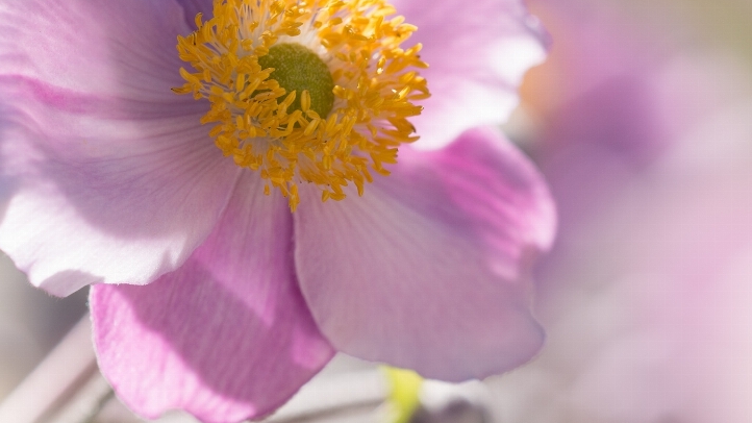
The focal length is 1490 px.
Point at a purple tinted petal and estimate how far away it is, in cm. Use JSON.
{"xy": [432, 259], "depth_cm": 12.4}
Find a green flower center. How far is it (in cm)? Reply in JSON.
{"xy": [300, 76], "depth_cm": 12.5}
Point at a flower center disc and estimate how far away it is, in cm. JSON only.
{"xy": [305, 77], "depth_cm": 12.6}
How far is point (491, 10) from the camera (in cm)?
13.1
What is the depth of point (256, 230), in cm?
12.0
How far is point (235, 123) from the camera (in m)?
0.120
